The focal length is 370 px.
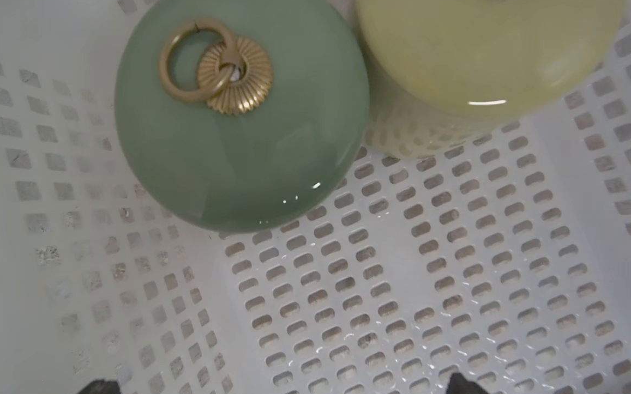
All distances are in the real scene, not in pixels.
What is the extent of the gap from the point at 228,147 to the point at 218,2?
44mm

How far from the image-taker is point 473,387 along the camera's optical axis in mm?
95

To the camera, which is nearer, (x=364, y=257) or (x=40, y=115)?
(x=40, y=115)

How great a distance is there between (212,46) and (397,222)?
0.410 feet

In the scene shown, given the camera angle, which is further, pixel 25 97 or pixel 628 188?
pixel 628 188

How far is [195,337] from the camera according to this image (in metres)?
0.165

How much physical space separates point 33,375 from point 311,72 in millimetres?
109

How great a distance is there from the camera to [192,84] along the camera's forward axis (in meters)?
0.104

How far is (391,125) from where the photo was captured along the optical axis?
144 mm

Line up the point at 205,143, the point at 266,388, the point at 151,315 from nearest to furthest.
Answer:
the point at 205,143 < the point at 151,315 < the point at 266,388

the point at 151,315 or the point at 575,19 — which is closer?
the point at 575,19

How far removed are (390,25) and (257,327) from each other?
0.145 meters

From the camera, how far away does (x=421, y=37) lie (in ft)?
0.347

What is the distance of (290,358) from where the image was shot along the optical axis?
7.32 inches

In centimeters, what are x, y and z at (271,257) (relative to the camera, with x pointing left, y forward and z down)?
(2.3, 18.9, 2.9)

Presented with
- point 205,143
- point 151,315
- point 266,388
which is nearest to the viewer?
point 205,143

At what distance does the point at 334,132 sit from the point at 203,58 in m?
0.043

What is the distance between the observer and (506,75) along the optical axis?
106mm

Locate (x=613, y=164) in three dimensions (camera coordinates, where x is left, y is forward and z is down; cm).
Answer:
(-14.8, 19.6, -1.6)

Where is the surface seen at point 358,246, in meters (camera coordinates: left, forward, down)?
(-0.021, 0.190, 0.023)

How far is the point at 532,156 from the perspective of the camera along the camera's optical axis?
19.6 centimetres

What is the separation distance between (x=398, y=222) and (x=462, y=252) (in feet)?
0.121

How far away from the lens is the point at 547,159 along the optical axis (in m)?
0.196
